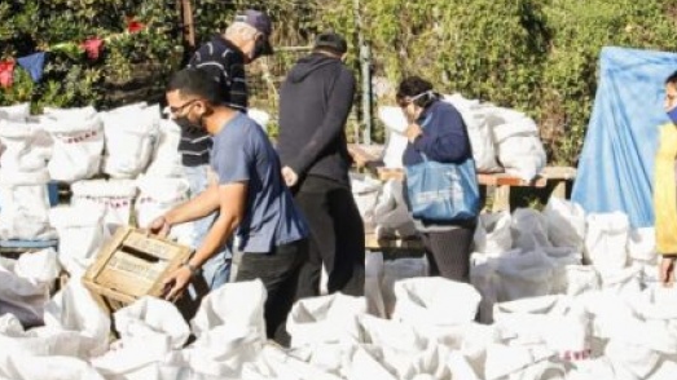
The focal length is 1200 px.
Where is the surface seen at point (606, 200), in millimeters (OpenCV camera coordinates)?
(1924, 79, 8553)

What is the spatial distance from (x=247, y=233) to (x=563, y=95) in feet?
20.9

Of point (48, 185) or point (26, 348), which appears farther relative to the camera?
point (48, 185)

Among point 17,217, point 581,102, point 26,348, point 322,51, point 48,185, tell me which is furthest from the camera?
point 581,102

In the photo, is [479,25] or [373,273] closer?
[373,273]

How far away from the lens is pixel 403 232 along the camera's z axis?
7485mm

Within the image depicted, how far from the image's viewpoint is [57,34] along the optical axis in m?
12.0

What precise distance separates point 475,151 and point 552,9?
342cm

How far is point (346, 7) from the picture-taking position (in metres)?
12.4

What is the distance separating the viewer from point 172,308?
481 centimetres

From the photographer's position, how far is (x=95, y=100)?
11.9 metres

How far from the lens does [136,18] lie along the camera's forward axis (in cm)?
1264

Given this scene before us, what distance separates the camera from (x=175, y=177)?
8.23 metres

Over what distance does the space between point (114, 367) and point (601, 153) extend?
5.03 m

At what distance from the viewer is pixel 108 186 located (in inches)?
319

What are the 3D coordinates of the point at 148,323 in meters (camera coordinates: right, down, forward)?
(-0.76, 0.53, 4.78)

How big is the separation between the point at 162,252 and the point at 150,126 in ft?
12.4

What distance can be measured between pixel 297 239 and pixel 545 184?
4.08 metres

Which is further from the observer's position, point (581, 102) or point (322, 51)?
point (581, 102)

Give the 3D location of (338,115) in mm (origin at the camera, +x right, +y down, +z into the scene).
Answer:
(0, -351, 5642)

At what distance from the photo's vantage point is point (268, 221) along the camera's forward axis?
482 centimetres

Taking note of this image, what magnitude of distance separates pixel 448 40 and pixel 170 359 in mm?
7374

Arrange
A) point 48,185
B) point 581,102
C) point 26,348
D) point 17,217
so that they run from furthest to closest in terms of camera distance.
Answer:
point 581,102 → point 48,185 → point 17,217 → point 26,348
